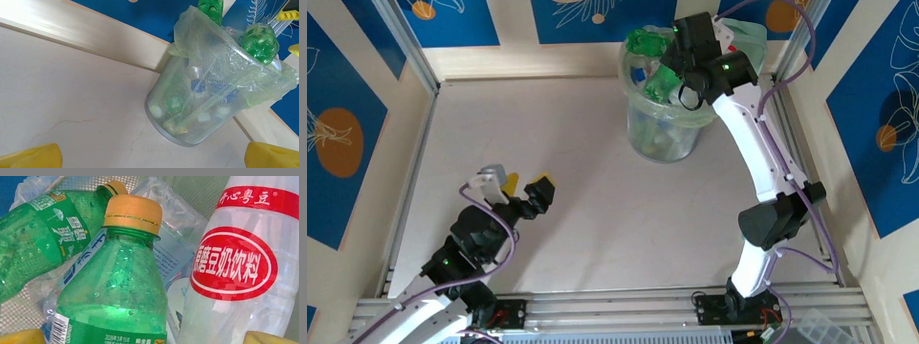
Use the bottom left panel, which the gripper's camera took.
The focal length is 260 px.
pre-approach fingertip alignment for the yellow cap seen at [134, 213] = Left: 0.5 centimetres / up: 3.2 centimetres.
axial distance tip to the yellow cap seen at [134, 213] = 5.1 centimetres.
